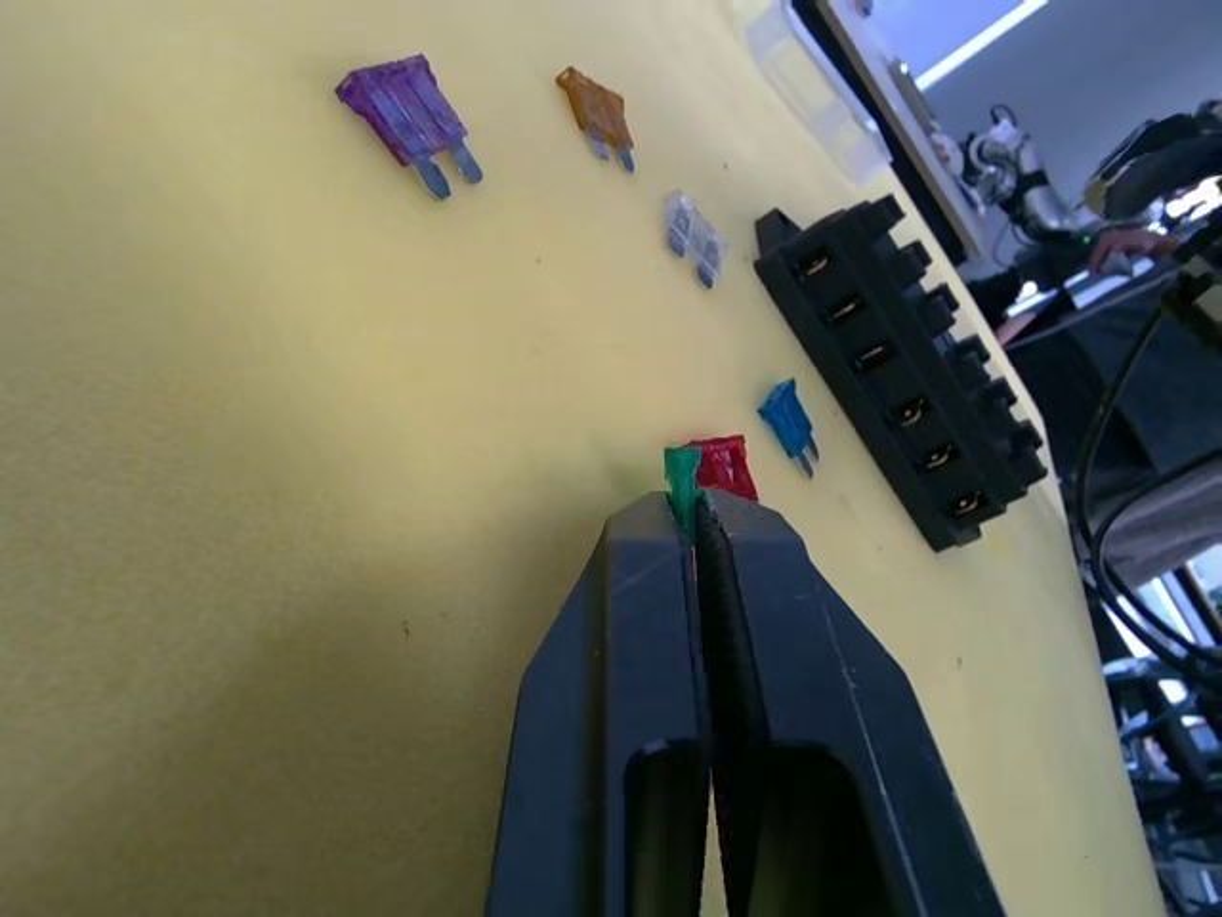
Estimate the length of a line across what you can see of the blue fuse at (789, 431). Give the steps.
True span ≈ 2.3 cm
Edge pixels: (773, 388), (807, 477)
Span in the image = √((807 - 773)² + (477 - 388)²) = 95 px
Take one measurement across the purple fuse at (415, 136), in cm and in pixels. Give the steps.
True span ≈ 2.2 cm
Edge pixels: (376, 66), (449, 197)
Span in the image = √((449 - 376)² + (197 - 66)²) = 150 px
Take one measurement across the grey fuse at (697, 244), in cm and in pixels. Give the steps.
True span ≈ 2.3 cm
Edge pixels: (667, 206), (719, 272)
Span in the image = √((719 - 667)² + (272 - 206)²) = 84 px
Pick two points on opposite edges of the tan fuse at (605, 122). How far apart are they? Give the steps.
True span ≈ 2.5 cm
Edge pixels: (581, 73), (630, 171)
Span in the image = √((630 - 581)² + (171 - 73)²) = 110 px
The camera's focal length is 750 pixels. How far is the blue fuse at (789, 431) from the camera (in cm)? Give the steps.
Distance = focal length · true span / span in the image = 750 · 2.3 / 95 = 18.2 cm
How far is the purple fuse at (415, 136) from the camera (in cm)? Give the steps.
Distance = focal length · true span / span in the image = 750 · 2.2 / 150 = 11.0 cm
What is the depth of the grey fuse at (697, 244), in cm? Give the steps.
Distance = focal length · true span / span in the image = 750 · 2.3 / 84 = 20.5 cm
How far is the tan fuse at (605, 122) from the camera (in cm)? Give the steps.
Distance = focal length · true span / span in the image = 750 · 2.5 / 110 = 17.0 cm
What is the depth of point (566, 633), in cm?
7.5
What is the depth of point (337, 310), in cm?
9.5
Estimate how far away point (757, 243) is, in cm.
24.7
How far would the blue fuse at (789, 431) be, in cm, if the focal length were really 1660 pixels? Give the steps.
Distance = focal length · true span / span in the image = 1660 · 2.3 / 95 = 40.2 cm
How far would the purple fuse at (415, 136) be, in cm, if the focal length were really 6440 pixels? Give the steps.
Distance = focal length · true span / span in the image = 6440 · 2.2 / 150 = 94.5 cm
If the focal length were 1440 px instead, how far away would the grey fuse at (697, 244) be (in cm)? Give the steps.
Distance = focal length · true span / span in the image = 1440 · 2.3 / 84 = 39.4 cm
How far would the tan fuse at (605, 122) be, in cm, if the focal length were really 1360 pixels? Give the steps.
Distance = focal length · true span / span in the image = 1360 · 2.5 / 110 = 30.9 cm
